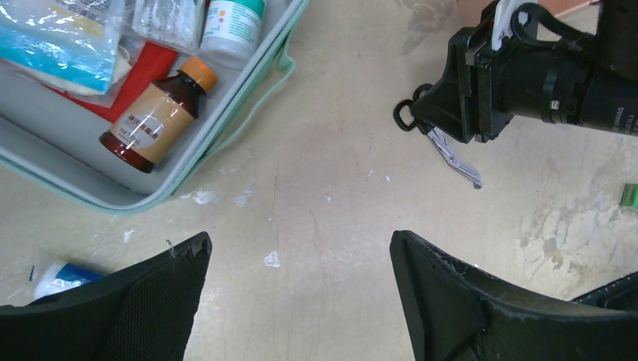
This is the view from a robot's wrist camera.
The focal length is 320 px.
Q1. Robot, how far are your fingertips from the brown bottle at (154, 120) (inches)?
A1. 6.7in

